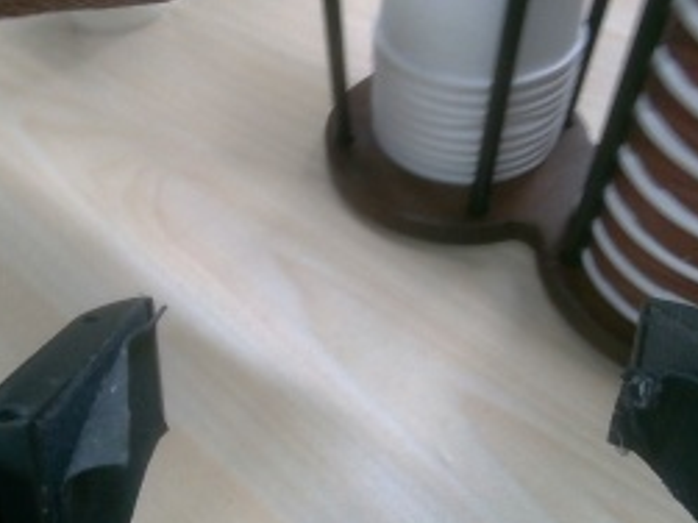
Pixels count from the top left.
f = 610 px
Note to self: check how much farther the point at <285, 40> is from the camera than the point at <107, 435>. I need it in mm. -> 252 millimetres
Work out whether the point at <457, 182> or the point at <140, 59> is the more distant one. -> The point at <140, 59>
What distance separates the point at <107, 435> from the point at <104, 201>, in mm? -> 196 millimetres
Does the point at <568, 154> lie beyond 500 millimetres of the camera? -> No
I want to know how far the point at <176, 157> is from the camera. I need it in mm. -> 267 millimetres
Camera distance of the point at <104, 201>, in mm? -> 250 millimetres
